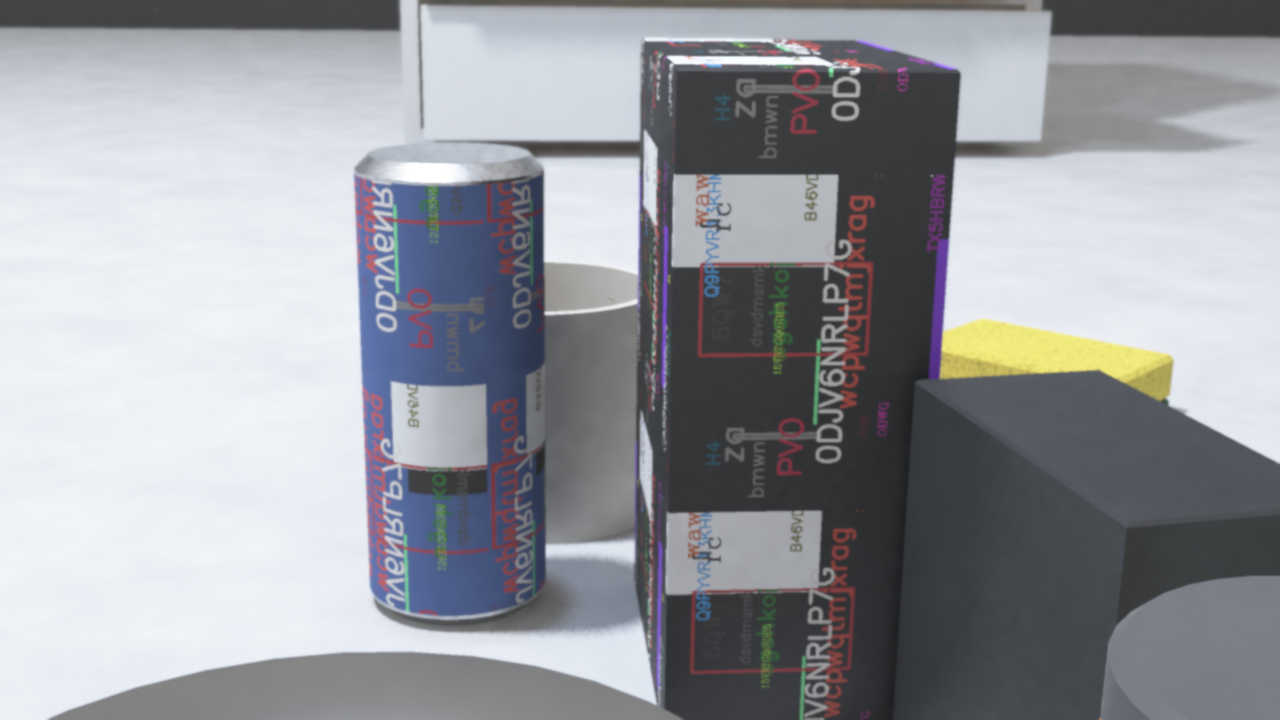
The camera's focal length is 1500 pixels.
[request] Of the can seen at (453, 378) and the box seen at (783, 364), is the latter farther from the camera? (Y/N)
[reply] N
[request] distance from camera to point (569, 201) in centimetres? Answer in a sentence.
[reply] It's 114.1 centimeters away.
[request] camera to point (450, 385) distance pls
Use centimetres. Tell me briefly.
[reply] Roughly 41.1 centimeters from the viewpoint.
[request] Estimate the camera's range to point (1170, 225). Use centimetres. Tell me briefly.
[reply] Close to 107.5 centimeters.
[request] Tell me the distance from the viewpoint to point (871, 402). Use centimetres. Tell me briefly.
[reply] Close to 35.0 centimeters.
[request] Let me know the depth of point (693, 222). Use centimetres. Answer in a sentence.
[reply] Its depth is about 33.6 centimeters.
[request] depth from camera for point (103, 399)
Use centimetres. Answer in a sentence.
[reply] Its depth is about 64.1 centimeters.
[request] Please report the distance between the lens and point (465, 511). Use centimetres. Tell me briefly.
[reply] Looks like 42.1 centimeters.
